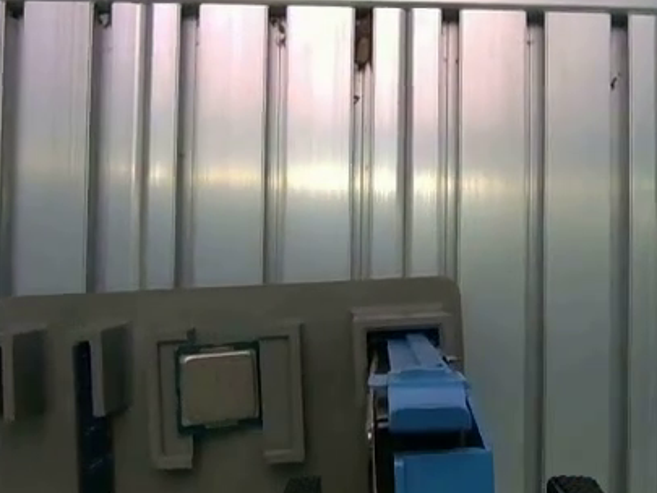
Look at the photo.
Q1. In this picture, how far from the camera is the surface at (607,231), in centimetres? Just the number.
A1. 28.7

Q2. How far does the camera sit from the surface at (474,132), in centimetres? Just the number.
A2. 29.3

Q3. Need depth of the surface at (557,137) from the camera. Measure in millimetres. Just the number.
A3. 290

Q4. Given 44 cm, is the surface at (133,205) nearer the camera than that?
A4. yes

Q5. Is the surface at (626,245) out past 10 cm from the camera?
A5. yes

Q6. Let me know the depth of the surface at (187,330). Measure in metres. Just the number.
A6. 0.284

